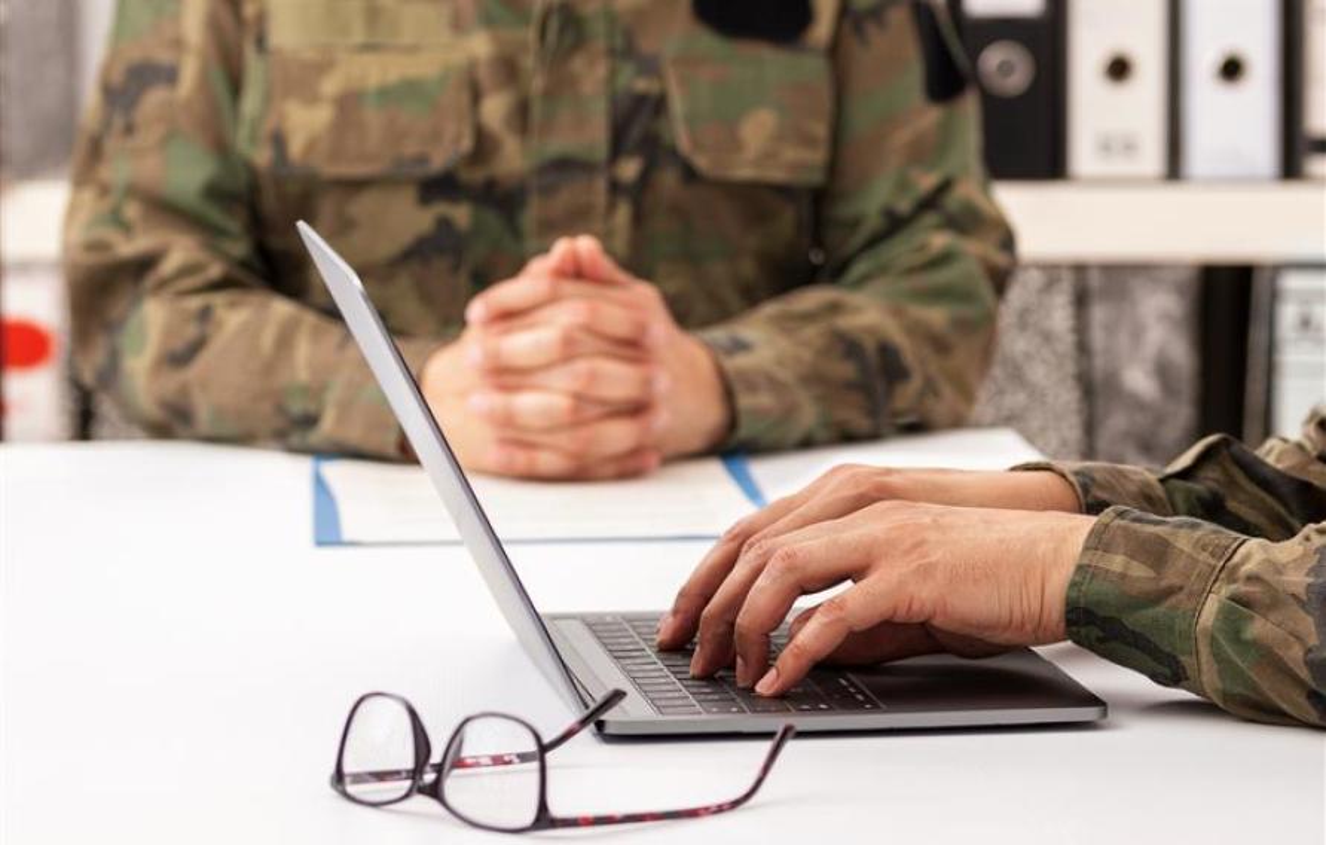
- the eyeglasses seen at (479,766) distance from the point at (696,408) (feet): 2.5
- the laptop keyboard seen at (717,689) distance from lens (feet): 4.3
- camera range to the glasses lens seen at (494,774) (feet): 3.8
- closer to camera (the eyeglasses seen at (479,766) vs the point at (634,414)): eyeglasses seen at (479,766)
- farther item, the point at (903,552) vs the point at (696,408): point at (696,408)
